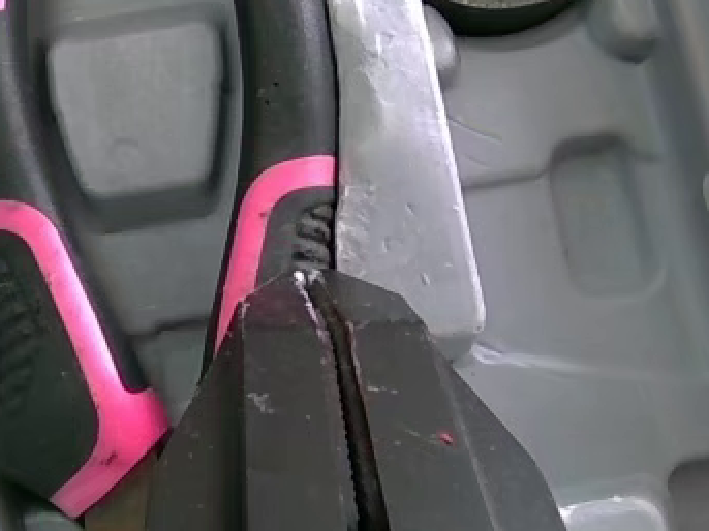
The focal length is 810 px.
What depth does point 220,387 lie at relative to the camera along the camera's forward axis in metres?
0.072

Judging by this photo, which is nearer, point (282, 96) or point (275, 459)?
point (275, 459)

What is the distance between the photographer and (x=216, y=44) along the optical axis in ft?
0.398

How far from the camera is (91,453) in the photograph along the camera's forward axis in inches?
3.95

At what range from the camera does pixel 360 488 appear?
2.52 inches

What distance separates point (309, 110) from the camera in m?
0.112

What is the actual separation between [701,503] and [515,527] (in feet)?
0.227

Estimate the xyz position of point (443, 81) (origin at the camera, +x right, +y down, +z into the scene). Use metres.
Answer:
(0.013, -0.027, 0.123)

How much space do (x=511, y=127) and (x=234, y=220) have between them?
4.5 centimetres

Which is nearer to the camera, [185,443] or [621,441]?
[185,443]

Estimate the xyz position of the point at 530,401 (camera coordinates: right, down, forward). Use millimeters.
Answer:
(24, 19, 120)

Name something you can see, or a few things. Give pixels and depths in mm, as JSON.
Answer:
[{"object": "pliers", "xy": [21, 255], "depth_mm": 104}]

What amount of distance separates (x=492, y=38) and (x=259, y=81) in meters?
0.038

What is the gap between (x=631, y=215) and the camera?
4.91 inches

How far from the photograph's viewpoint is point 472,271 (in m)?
0.115

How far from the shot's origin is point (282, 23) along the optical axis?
11.3 centimetres

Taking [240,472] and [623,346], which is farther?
[623,346]

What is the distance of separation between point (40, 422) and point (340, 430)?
5.3 cm
